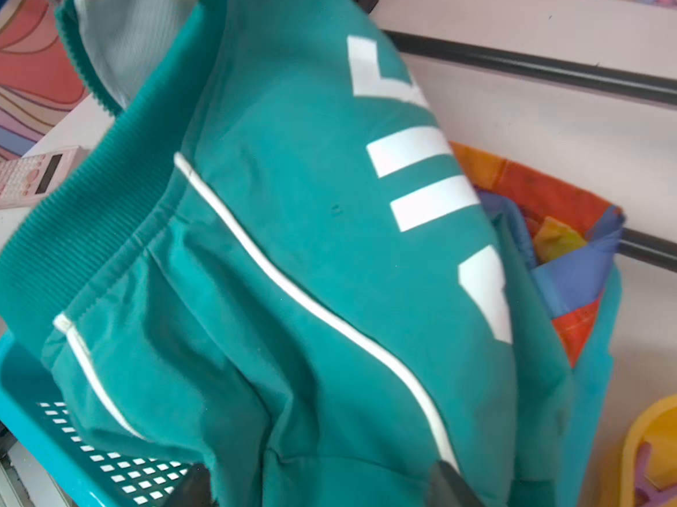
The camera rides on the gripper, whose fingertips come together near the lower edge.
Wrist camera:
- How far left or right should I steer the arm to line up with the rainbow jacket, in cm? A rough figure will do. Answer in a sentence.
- The off-center distance of the rainbow jacket from the gripper centerline is 13 cm to the right.
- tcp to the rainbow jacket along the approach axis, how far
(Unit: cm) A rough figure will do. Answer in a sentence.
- The axial distance from the jaws to the rainbow jacket is 14 cm.
